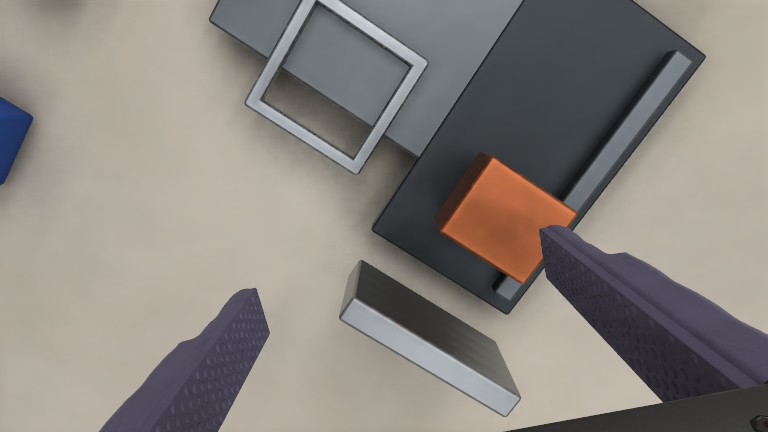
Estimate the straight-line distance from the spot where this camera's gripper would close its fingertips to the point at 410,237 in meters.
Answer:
0.06

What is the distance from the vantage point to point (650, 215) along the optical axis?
0.931 feet

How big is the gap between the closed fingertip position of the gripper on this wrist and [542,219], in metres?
0.08

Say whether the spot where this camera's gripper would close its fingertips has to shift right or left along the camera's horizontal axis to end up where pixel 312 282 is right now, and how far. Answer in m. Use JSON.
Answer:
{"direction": "left", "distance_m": 0.054}

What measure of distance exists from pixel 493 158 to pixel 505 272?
0.06 m

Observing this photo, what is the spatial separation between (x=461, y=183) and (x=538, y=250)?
0.05 m

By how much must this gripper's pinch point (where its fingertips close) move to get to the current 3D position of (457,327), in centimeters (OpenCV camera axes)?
(3.3, 3.1, 4.2)

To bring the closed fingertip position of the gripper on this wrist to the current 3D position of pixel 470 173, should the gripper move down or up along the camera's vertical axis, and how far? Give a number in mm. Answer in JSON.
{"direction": "up", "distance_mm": 52}

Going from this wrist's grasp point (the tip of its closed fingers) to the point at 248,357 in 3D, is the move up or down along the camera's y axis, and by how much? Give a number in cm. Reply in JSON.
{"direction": "down", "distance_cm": 2.7}

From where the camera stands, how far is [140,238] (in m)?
0.29

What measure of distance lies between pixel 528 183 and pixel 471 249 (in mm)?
42

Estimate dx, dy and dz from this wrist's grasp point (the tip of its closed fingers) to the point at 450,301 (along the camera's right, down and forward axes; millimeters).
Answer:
(36, 26, 92)

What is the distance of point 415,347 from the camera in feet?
0.68

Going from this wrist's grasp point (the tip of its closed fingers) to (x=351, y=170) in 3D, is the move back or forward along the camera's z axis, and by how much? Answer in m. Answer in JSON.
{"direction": "forward", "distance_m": 0.047}

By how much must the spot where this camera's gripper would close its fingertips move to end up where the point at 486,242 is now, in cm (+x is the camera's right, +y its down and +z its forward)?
(4.3, -1.7, 1.6)

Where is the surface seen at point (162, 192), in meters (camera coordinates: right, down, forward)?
(-0.139, -0.015, 0.283)

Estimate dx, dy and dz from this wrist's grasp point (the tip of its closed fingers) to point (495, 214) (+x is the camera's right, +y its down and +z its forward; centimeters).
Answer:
(4.6, -3.1, 1.3)

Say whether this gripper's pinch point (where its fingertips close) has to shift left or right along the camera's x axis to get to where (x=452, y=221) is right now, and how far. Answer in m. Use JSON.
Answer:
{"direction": "right", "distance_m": 0.026}

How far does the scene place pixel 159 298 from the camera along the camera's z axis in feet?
0.98

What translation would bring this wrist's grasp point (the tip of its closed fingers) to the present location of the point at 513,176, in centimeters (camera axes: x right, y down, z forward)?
(5.4, -4.9, 0.9)
